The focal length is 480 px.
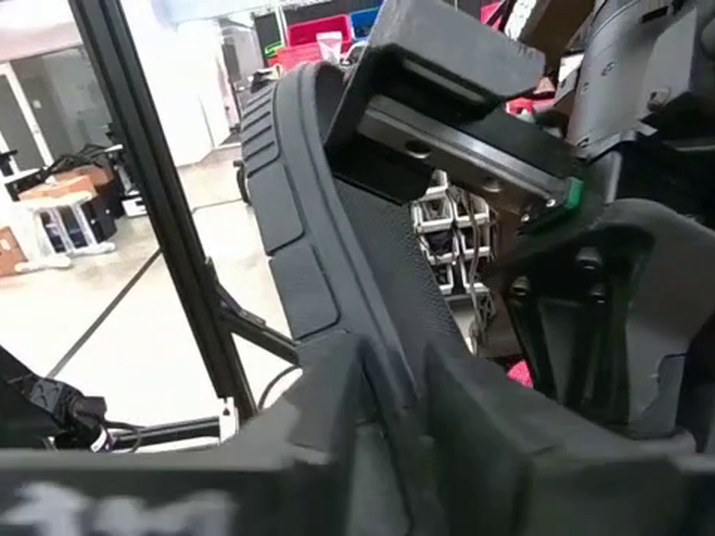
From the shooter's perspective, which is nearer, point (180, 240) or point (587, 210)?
point (587, 210)

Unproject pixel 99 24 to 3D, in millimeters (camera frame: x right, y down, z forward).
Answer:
(-234, -220, 429)

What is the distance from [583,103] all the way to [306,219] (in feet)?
0.26

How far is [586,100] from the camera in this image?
126 mm

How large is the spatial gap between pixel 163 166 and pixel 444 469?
475mm

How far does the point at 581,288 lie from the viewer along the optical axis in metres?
0.12

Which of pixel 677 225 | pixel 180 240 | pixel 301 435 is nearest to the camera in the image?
pixel 301 435

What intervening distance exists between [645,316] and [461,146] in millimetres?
55

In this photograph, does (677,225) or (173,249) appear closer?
(677,225)

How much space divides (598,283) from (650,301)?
0.01 meters

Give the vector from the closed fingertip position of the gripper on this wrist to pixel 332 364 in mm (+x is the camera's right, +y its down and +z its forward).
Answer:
(-12, -2, -23)

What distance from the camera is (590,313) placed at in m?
0.12

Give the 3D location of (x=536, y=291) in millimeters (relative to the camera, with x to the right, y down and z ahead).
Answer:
(46, 6, 125)

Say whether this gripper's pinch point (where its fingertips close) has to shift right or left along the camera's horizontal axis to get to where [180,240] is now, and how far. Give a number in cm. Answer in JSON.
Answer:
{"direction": "left", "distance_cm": 20.1}

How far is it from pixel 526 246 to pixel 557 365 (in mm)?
30

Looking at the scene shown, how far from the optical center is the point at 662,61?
10.8cm

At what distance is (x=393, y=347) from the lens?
10.3 centimetres

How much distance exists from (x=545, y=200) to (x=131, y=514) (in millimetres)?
105

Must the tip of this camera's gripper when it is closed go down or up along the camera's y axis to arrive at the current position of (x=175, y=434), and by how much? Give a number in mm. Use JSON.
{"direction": "down", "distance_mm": 205}

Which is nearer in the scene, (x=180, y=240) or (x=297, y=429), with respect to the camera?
(x=297, y=429)

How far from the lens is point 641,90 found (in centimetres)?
11.3

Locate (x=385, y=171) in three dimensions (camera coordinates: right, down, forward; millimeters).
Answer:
(7, -26, 129)

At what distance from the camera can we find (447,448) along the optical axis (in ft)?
0.30

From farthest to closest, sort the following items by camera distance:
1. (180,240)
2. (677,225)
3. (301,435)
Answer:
(180,240) > (677,225) > (301,435)

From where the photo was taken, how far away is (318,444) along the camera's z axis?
0.06m

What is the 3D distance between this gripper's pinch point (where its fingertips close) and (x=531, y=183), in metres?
0.05

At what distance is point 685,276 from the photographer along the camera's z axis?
0.10 meters
